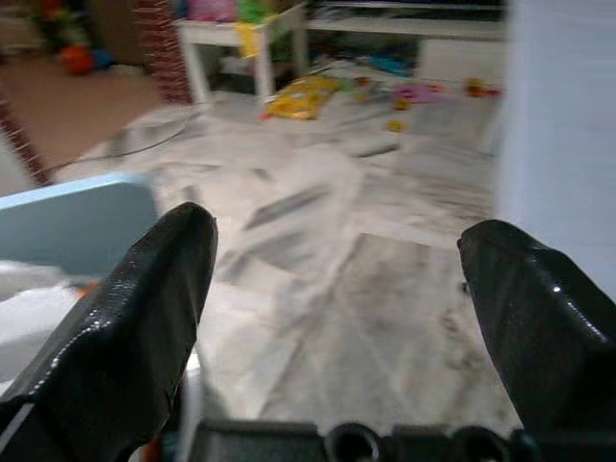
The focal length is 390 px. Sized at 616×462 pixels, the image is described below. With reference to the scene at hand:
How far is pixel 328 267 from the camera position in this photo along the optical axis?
114.0 centimetres

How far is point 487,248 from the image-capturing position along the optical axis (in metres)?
0.089

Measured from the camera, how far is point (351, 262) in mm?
1148

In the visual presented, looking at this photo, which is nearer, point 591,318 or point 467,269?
point 591,318

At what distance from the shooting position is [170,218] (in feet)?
0.286

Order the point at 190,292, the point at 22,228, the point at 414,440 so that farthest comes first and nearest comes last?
1. the point at 22,228
2. the point at 190,292
3. the point at 414,440

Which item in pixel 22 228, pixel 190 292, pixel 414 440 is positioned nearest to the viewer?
pixel 414 440

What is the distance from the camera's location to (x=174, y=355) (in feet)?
0.241

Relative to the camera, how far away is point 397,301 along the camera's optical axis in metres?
1.031

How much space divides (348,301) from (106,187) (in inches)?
29.55

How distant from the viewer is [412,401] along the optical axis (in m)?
0.846

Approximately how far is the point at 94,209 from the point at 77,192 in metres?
0.024

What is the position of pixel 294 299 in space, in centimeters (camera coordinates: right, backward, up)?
(-3.4, -106.3, -19.4)

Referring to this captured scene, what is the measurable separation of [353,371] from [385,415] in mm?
115

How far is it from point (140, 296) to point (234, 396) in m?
0.909

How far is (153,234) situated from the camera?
81mm

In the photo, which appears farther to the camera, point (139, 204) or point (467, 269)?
point (139, 204)

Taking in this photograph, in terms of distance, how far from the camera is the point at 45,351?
0.061 metres

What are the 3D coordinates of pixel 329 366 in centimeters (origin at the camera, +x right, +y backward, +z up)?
(5.4, -91.6, -32.1)

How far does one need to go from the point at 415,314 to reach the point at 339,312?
0.632 feet

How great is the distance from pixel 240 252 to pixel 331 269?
288 millimetres

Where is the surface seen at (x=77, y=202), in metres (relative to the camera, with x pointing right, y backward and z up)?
(-0.233, -0.401, 0.026)
